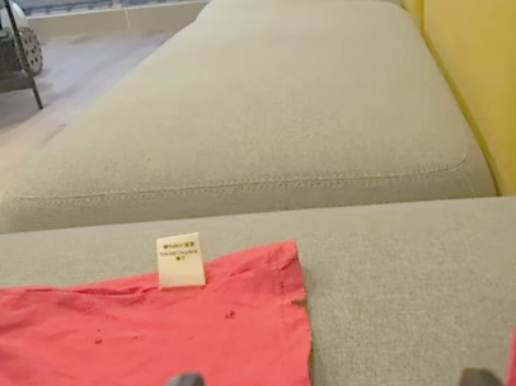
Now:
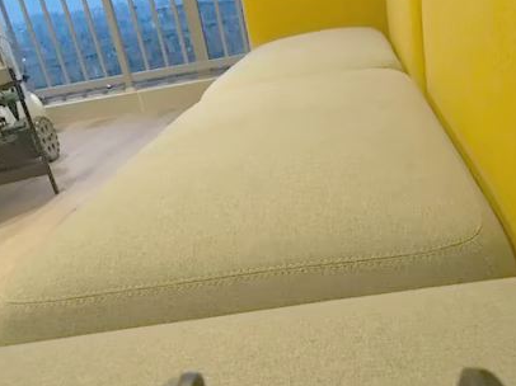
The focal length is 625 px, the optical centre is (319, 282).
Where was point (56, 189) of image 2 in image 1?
[40, 104]
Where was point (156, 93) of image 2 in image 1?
[145, 12]
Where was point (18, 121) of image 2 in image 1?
[1, 30]
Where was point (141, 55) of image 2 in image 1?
out of view
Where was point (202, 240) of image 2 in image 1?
[203, 151]
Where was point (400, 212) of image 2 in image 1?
[392, 137]
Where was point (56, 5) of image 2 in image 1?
out of view
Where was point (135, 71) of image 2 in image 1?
out of view
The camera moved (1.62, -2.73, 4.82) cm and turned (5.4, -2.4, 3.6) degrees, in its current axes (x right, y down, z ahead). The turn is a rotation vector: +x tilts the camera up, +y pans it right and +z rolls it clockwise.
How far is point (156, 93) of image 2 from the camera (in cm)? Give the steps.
In image 1: (145, 12)
Lens distortion: small
With the camera's turn undone = (145, 12) rotated by (-5.4, 2.4, -3.6) degrees = (164, 92)
Shift in x = 164 − 156 = 8 px, too small to triangulate
Depth ≈ 305.6 cm
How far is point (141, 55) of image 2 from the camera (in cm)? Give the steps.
In image 1: out of view, so can't triangulate
Depth ≈ 316.0 cm
